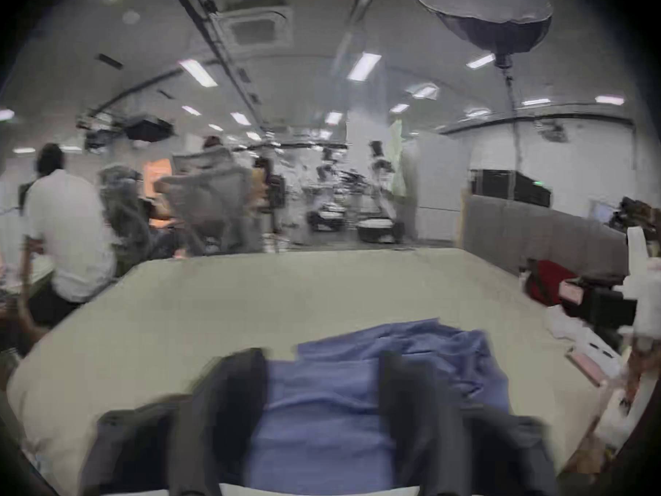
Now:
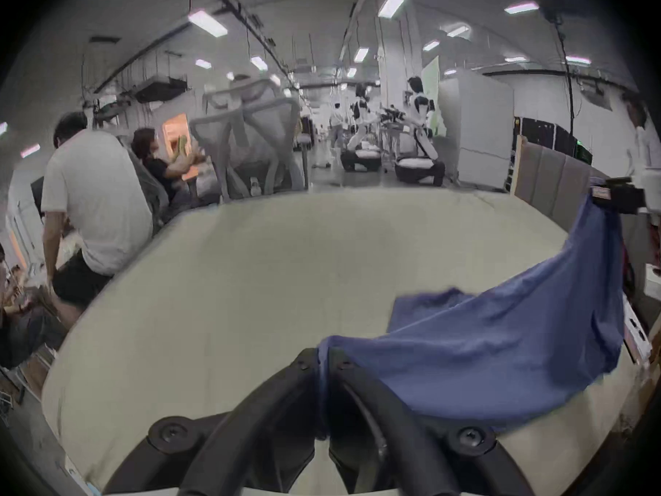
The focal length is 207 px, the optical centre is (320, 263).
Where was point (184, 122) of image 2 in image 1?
[166, 167]
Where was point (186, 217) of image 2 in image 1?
[147, 266]
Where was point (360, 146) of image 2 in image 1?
[323, 207]
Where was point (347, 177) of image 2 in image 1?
[313, 236]
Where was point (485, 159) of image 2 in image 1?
[442, 215]
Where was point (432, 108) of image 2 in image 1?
[391, 170]
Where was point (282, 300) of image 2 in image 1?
[202, 346]
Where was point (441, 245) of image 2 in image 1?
[354, 304]
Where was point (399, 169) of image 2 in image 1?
[359, 229]
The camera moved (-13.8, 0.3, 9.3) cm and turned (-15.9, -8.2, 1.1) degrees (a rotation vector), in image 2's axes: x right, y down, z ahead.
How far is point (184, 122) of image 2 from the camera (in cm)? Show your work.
Match in image 1: (166, 167)
Lens distortion: too large to triangulate
Estimated depth ≈ 440.8 cm
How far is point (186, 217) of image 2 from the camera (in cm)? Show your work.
Match in image 1: (147, 266)
Lens distortion: too large to triangulate
Estimated depth ≈ 90.8 cm
